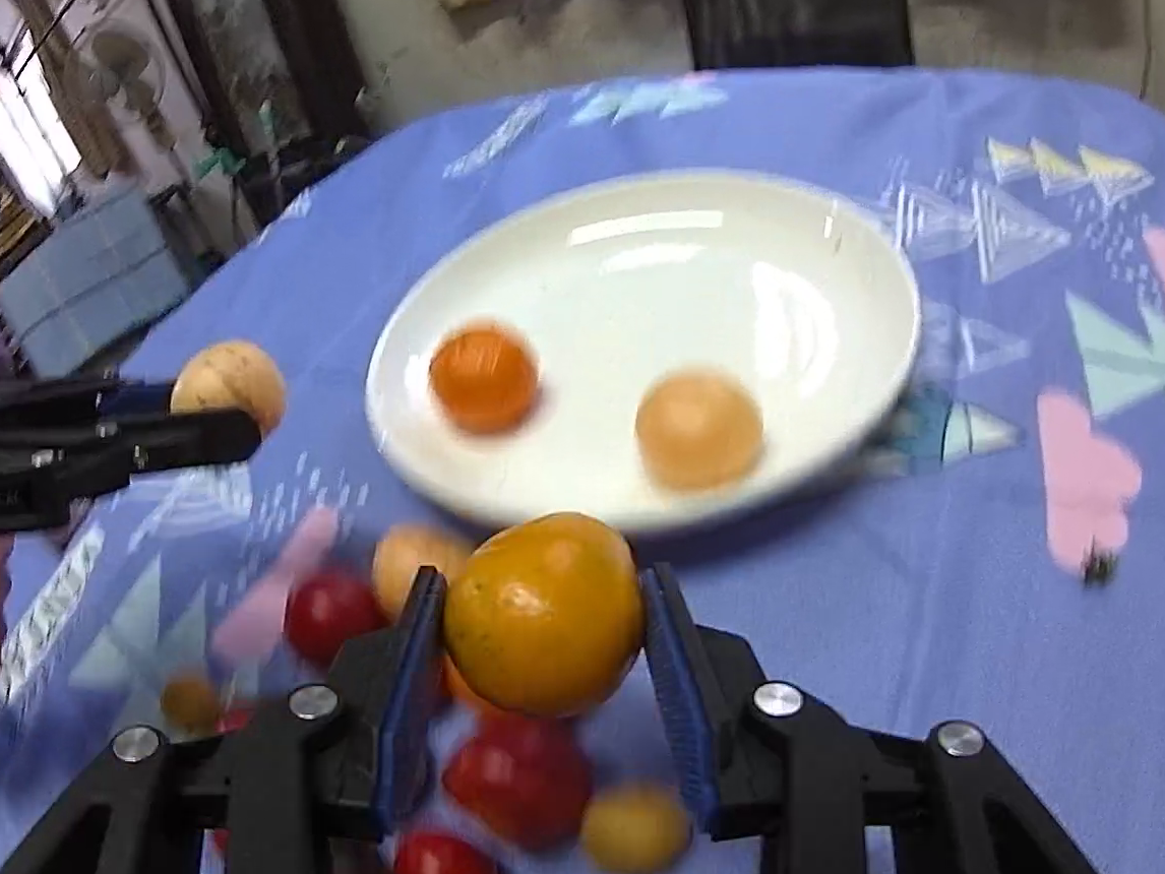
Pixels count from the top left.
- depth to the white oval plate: 34 centimetres
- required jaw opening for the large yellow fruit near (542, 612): 4 centimetres
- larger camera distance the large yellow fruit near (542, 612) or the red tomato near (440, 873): The red tomato
